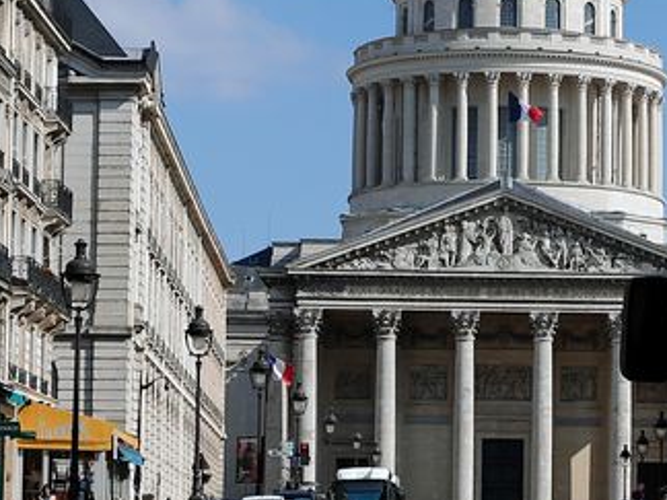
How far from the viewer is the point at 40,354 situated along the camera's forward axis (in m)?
79.2

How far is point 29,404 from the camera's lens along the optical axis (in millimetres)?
69138

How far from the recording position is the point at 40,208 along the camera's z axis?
76.6m

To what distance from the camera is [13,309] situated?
237 feet

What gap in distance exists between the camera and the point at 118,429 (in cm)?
7947

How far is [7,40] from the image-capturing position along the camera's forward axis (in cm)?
6957

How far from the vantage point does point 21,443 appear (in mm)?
65945
